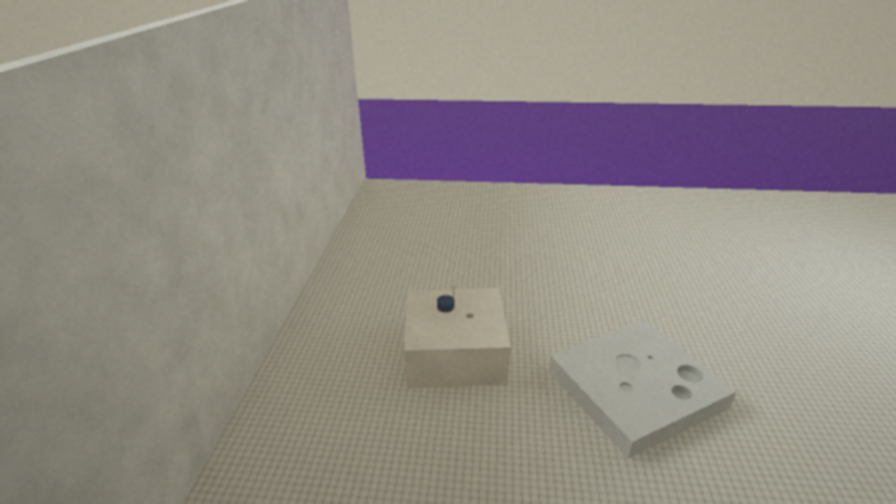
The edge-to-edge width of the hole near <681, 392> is 1.1 inches.
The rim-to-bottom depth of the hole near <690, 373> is 0.5 inches.
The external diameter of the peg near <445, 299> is 1.1 inches.
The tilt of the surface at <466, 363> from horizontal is 90 degrees.
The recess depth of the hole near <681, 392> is 0.6 inches.
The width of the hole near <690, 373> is 1.5 inches.
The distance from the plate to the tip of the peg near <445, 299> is 0.6 inches.
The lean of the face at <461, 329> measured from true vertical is 90 degrees.
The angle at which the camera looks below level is 32 degrees.
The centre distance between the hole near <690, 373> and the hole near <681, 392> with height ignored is 1.8 inches.
